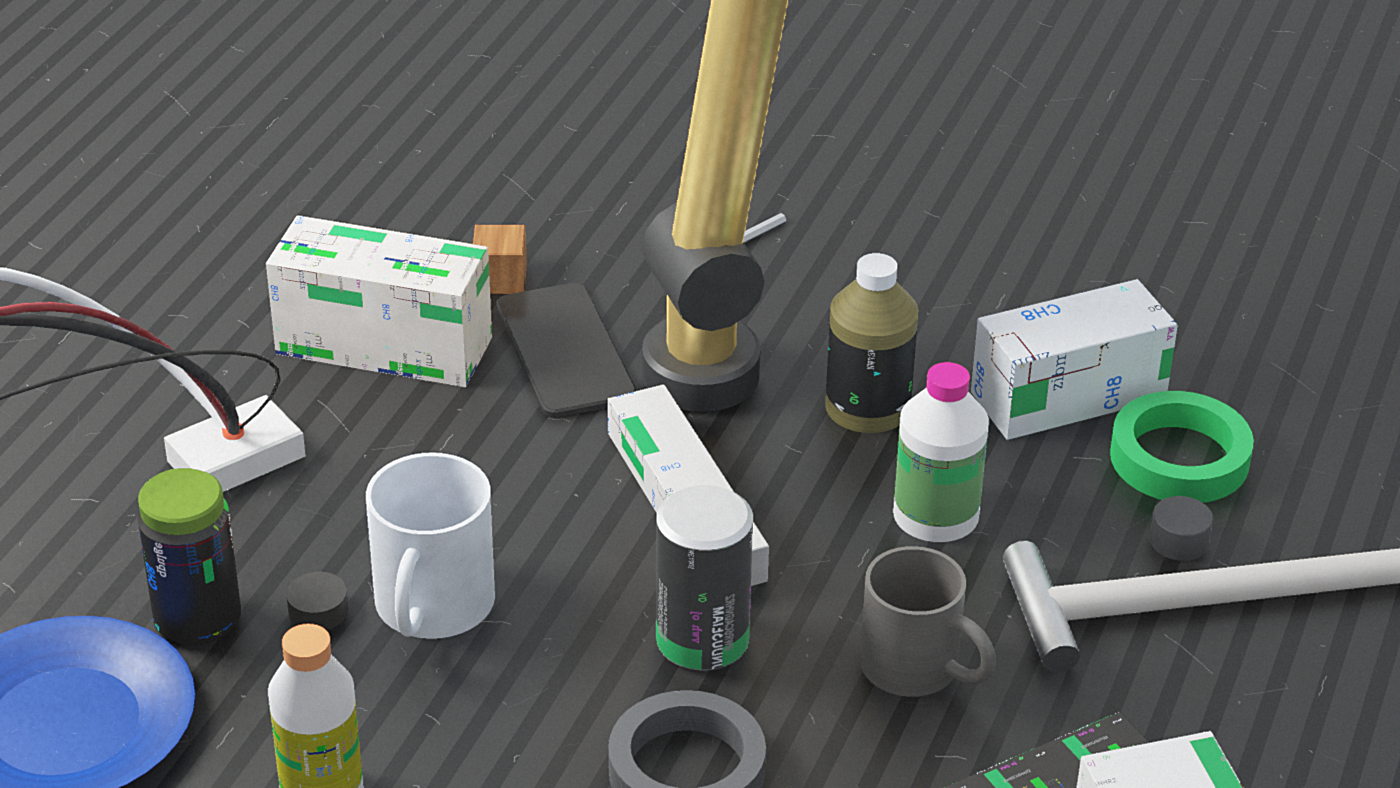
The photo places the box at column 380, row 300 at a depth of 7.0ft.
The depth of point column 978, row 116 minus the depth of point column 416, row 450 comes out to 1.2ft.
The cube at column 504, row 256 lies at roughly 7.3ft from the camera.
The estimated distance from the cube at column 504, row 256 to the box at column 380, row 300 is 0.5ft.
The bottle at column 314, row 715 has a depth from the camera of 5.7ft.
Straight-line distance, the bottle at column 314, row 715 to point column 598, row 357: 1.7ft.
